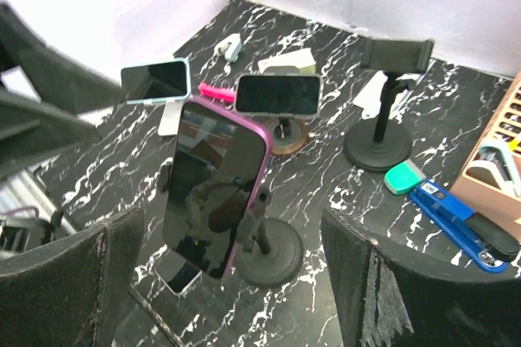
Measuring distance in pixels from the image's bottom edge, which of the blue stapler near (x=490, y=246) or the pink-edged phone near (x=224, y=144) is closer?
[a] the blue stapler [b] the pink-edged phone
[a] the blue stapler
If the pink-edged phone near (x=224, y=144) is pushed straight away from the blue stapler near (x=490, y=246), which way does the pink-edged phone near (x=224, y=144) slide in the image, left or right?
[a] right [b] left
[b] left
Which of the blue stapler near (x=490, y=246) or the pink-edged phone near (x=224, y=144) could the wrist camera touch with a shorter straight move?
[a] the blue stapler [b] the pink-edged phone
[b] the pink-edged phone
Which way do you tap the blue stapler near (x=490, y=246), right or left in this view, to close the gap between it and the pink-edged phone near (x=224, y=144)?
[a] left [b] right
[a] left
Which is nearer to bumping into the bottom border of the picture: the pink-edged phone near (x=224, y=144) or the blue stapler near (x=490, y=246)?
[a] the blue stapler [b] the pink-edged phone
[a] the blue stapler
